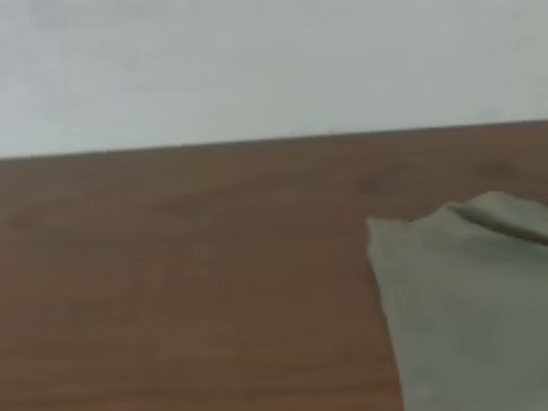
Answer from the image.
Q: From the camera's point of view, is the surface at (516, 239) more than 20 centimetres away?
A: Yes
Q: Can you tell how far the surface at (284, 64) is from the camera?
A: 60.6 centimetres
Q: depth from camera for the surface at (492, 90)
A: 59.7 centimetres
